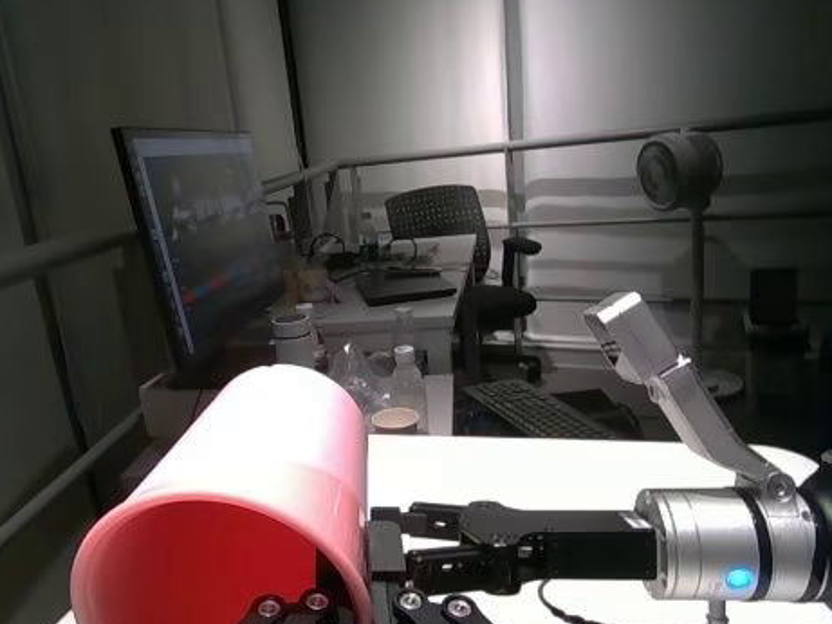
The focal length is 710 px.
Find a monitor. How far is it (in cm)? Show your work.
Location: (192, 181)
Edges: (180, 132), (233, 334)
Apparent size = √((233 − 180)² + (334 − 132)²) = 209 px
Real size ≈ 36.5 cm
Distance from the camera = focal length × real size / apparent size = 710 × 36.5 / 209 = 124.0 cm
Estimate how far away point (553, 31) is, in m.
2.867
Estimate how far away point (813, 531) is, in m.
0.339
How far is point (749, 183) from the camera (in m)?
2.833
